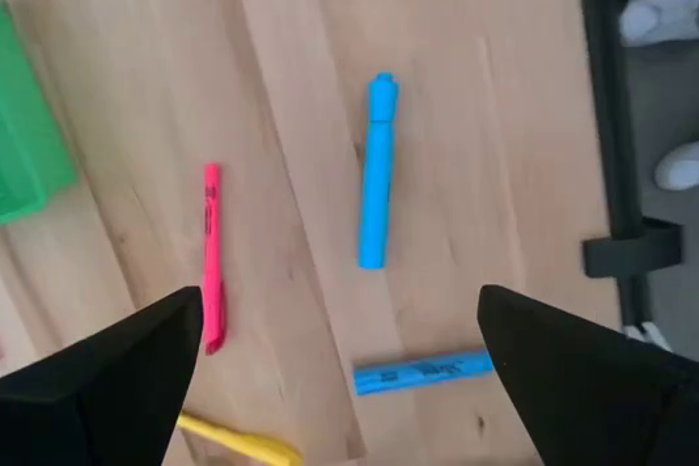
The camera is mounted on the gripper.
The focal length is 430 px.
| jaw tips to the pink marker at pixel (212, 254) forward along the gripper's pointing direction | 175 mm |
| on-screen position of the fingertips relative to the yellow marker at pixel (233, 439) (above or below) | Above |
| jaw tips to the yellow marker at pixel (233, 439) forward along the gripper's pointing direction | 155 mm |
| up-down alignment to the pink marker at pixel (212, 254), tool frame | 58 mm down |
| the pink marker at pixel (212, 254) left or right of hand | Left |
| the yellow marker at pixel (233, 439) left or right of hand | Left |
